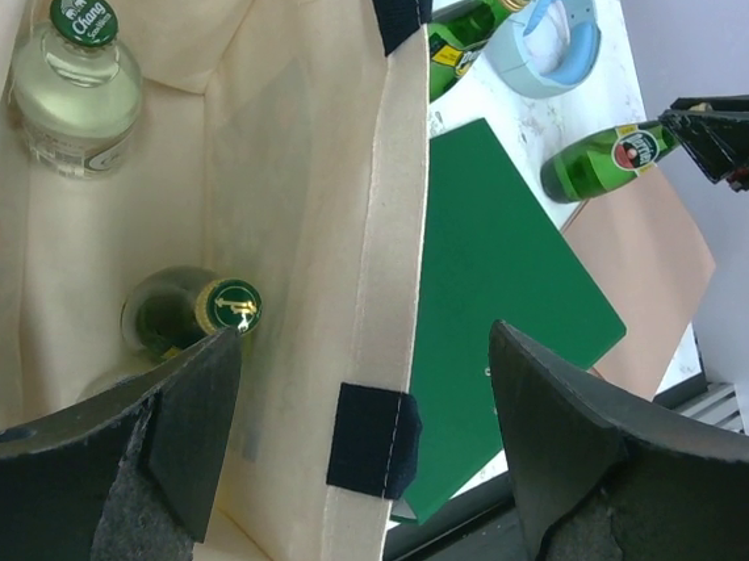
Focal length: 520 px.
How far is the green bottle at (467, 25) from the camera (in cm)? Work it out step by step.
Actual size ≈ 4.1 cm
Edges: (447, 7), (485, 42)
Apparent size = √((485 - 447)² + (42 - 7)²) = 52 px
Distance = focal length · actual size / apparent size = 520 · 4.1 / 52 = 41.0 cm
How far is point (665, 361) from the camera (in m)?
0.67
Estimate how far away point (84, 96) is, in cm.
26.4
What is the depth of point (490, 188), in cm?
55.1
